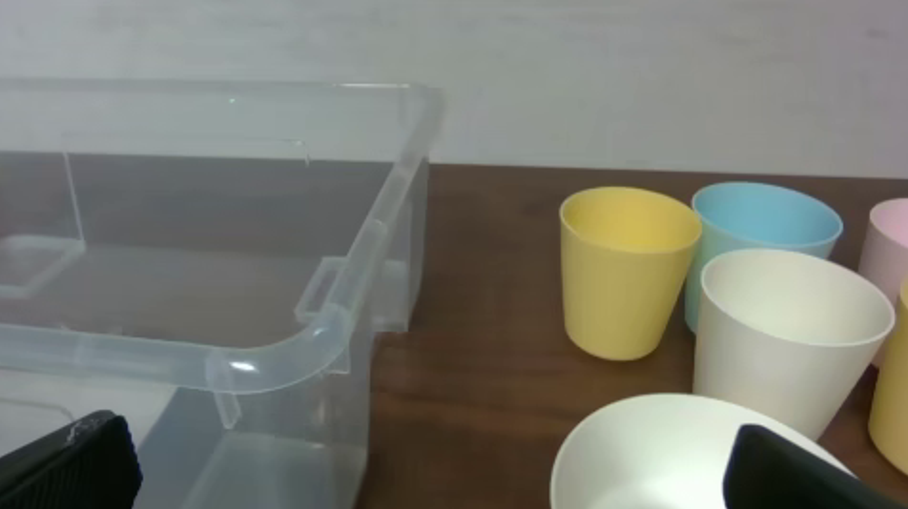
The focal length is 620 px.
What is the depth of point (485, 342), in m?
0.38
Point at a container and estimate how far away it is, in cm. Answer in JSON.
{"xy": [157, 273], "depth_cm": 44.1}
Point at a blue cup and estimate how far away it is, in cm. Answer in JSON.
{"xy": [760, 216], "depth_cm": 36.4}
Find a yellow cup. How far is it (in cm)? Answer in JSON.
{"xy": [632, 229], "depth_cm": 36.3}
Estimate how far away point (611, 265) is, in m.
0.32
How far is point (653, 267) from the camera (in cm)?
31.3
